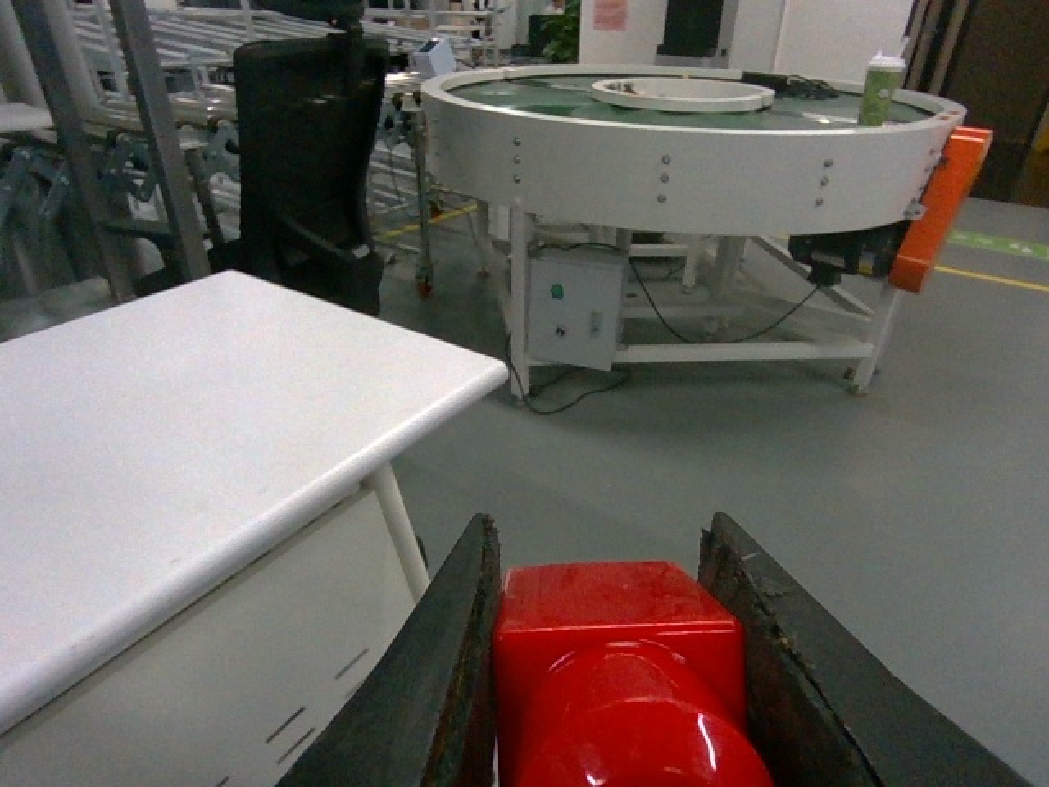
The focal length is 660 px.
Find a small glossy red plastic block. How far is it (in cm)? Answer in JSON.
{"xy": [563, 610], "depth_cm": 8.3}
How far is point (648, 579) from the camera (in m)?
0.090
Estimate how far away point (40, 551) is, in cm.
46.4
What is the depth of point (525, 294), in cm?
184.9
